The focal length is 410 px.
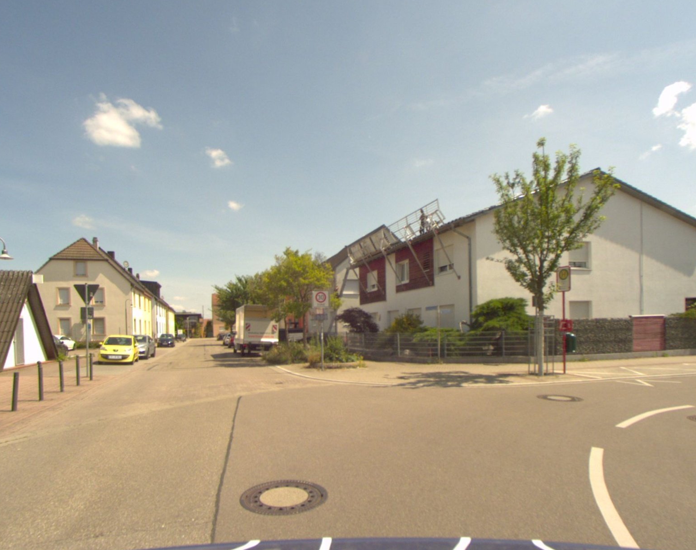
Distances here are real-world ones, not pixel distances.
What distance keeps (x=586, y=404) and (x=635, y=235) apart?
1681 centimetres

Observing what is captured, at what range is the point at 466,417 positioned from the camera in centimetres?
723

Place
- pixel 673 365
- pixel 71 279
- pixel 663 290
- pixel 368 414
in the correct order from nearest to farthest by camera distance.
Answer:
pixel 368 414, pixel 673 365, pixel 663 290, pixel 71 279

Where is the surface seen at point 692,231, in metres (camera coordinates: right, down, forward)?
(18.00, -2.10, 23.10)

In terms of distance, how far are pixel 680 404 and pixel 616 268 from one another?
47.1 ft

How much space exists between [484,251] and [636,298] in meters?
9.12

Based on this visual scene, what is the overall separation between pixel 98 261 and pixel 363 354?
112ft

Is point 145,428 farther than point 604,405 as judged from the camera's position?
No

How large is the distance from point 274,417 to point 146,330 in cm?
4871

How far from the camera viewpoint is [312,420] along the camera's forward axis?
682cm

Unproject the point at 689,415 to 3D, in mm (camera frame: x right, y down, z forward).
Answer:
(6318, 2632, 7642)

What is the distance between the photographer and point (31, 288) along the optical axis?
56.7ft

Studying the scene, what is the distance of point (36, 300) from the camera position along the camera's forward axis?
1761 centimetres

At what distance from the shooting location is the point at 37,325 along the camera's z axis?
18.2 m

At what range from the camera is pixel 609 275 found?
20.9m

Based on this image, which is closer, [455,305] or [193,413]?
[193,413]

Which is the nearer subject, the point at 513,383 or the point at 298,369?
the point at 513,383

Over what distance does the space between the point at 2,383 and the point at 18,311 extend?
4.52m

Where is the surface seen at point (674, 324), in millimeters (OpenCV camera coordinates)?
(13833, 2216, 18072)

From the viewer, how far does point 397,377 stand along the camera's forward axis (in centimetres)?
1298

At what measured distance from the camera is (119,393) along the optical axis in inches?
417

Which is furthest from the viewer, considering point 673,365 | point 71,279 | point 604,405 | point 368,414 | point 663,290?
point 71,279

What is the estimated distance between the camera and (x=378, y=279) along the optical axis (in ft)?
95.6
